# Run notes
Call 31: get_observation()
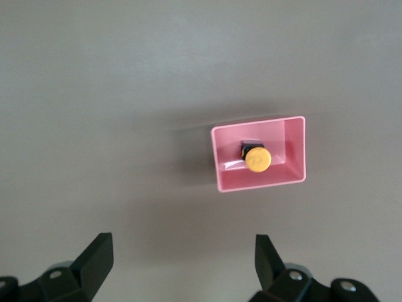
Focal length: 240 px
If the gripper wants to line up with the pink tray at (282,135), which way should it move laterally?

Right

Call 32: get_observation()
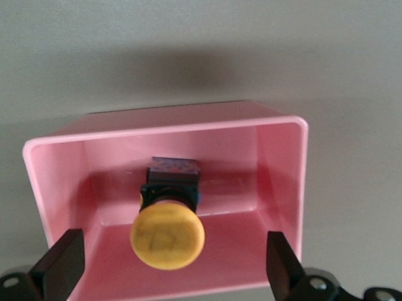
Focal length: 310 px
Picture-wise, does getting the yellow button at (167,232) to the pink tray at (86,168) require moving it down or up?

Up

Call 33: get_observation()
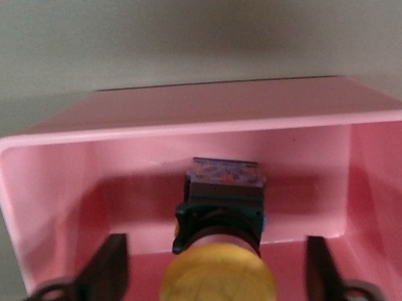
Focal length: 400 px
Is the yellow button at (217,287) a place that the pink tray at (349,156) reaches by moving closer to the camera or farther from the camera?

Closer

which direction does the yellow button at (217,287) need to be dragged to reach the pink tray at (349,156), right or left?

Right

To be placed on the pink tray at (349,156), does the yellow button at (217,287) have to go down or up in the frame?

Up

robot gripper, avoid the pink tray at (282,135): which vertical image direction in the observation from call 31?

Down

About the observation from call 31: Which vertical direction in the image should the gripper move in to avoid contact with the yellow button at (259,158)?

Down

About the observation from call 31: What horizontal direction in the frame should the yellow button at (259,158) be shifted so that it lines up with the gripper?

Left

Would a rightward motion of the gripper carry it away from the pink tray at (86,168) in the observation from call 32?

Yes

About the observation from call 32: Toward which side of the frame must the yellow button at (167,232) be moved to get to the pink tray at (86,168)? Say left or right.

Left

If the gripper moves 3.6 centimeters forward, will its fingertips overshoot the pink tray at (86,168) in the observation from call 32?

No

